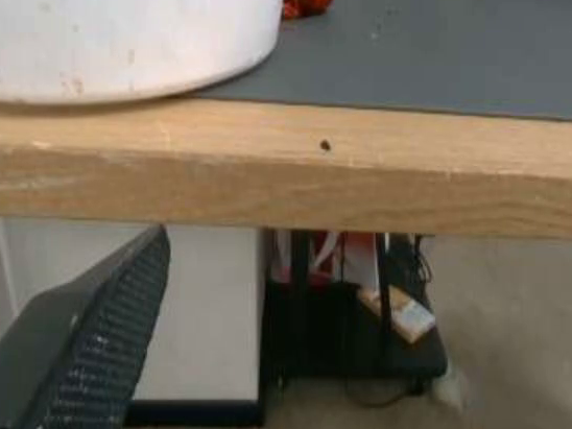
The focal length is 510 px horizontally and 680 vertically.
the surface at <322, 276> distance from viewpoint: 136.9 centimeters
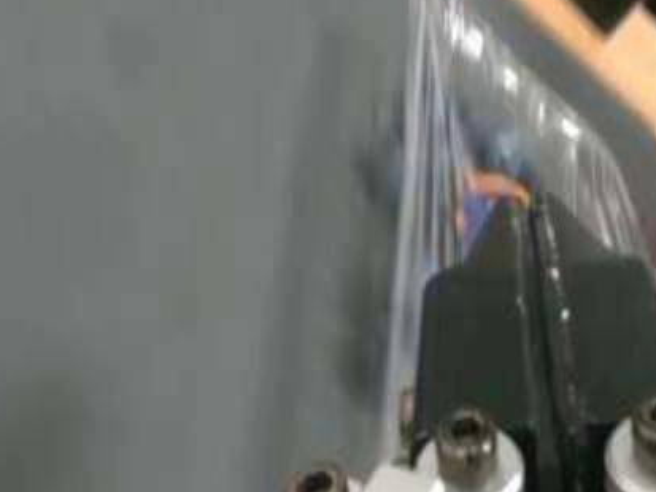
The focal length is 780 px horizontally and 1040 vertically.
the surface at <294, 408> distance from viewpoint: 20.2 centimeters
